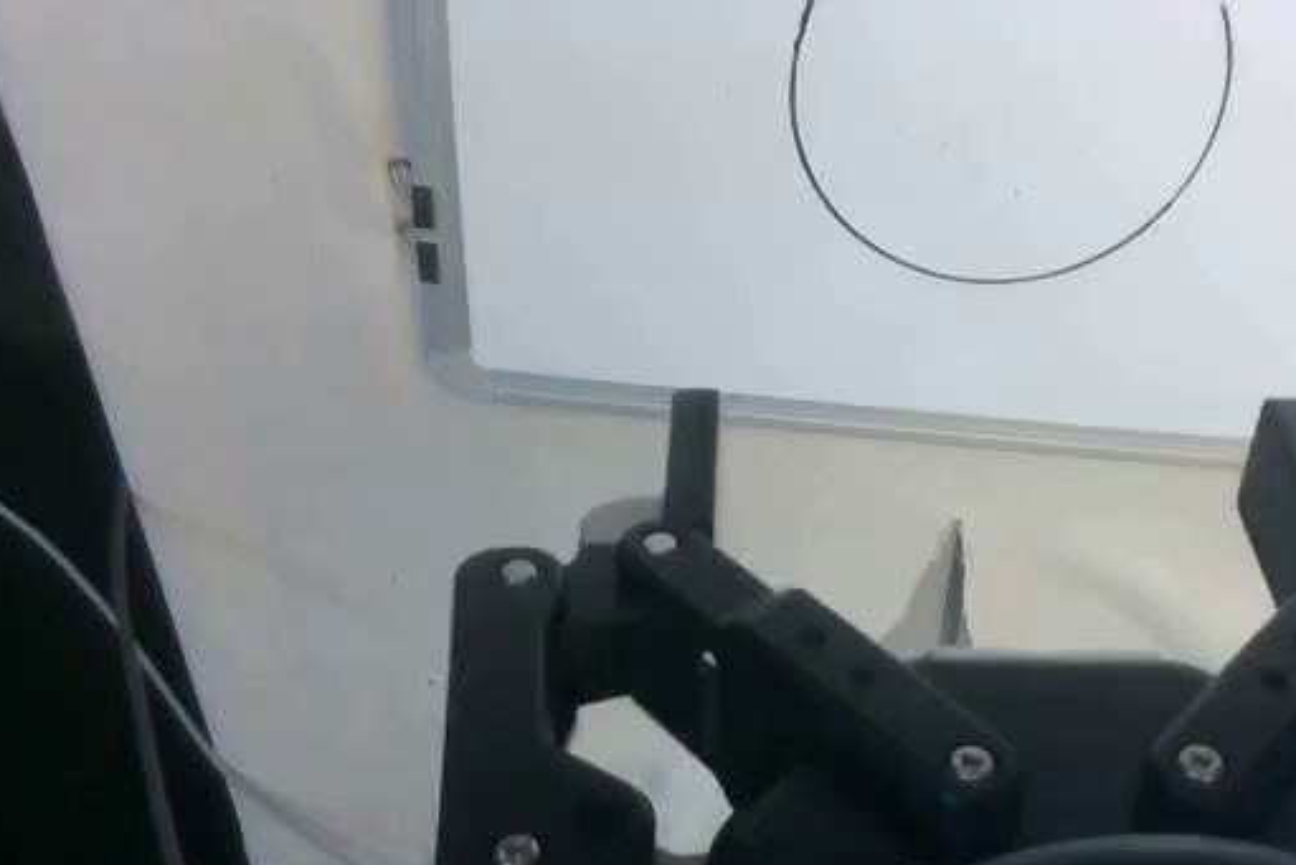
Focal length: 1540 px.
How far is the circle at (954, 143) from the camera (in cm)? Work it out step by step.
Real size ≈ 14.7 cm
Edges: (795, 143), (1213, 143)
Apparent size = 1213 - 795 = 418 px
Depth = focal length · real size / apparent size = 1540 · 14.7 / 418 = 54.2 cm
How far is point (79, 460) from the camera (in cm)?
69.7
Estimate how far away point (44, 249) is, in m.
0.61
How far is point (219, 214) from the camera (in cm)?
59.8
